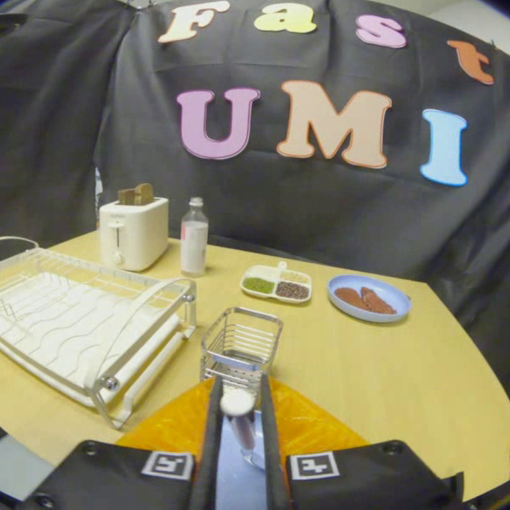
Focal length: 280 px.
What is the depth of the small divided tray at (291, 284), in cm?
65.6
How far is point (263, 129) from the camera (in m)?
0.82
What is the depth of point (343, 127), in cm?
74.9
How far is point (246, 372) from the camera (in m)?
0.30
